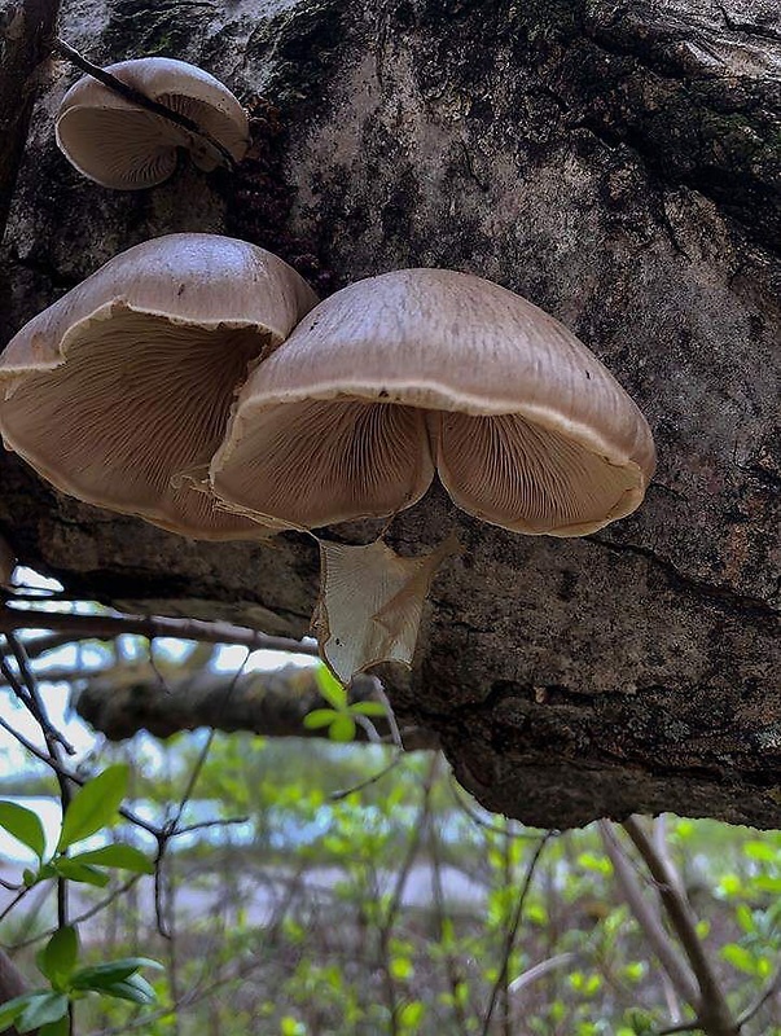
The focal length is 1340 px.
(1) I want the one farther from the camera, the spot at <516, 343> or the spot at <20, 540>. Use a full sentence.
Solution: Comparing how far the spot at <516, 343> and the spot at <20, 540> are from the camera, the farther is the spot at <20, 540>.
(2) Let me know the depth of the mushroom underside @ <398, 468>. Roughly is fine. Use a full sentence.
Solution: The camera depth at the mushroom underside @ <398, 468> is 14 in.
(3) How far from the spot at <20, 540> is the mushroom underside @ <398, 468>? Roughly is fine. Use a full sentence.
Solution: Measured point to point, the mushroom underside @ <398, 468> and the spot at <20, 540> are 5 in apart.
(4) From this vantage point, how far off is the spot at <586, 78>? Roughly is fine. Use a full sentence.
Solution: From the viewpoint of this photo, the spot at <586, 78> is 13 in away.
